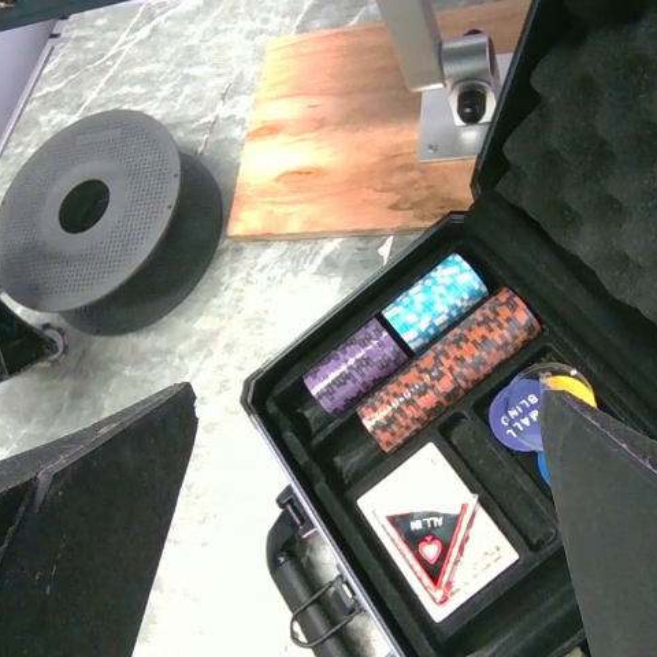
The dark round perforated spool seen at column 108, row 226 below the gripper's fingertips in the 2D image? no
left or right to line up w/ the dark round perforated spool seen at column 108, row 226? left
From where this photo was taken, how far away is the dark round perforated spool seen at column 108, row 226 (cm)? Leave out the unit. 50.1
